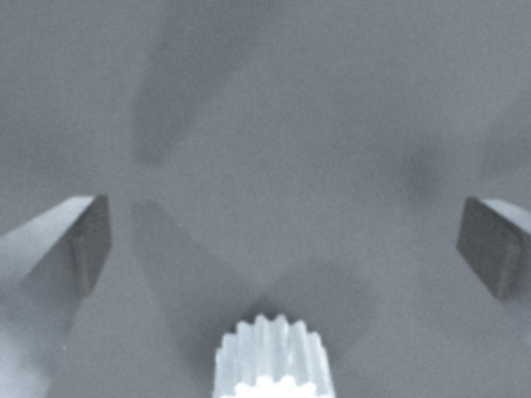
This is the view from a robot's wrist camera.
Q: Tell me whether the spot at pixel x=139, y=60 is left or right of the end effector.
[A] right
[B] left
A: [B]
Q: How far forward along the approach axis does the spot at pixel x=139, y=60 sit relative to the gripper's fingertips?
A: 1.3 cm
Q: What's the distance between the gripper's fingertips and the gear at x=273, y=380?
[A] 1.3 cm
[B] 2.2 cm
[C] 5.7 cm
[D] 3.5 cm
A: [D]
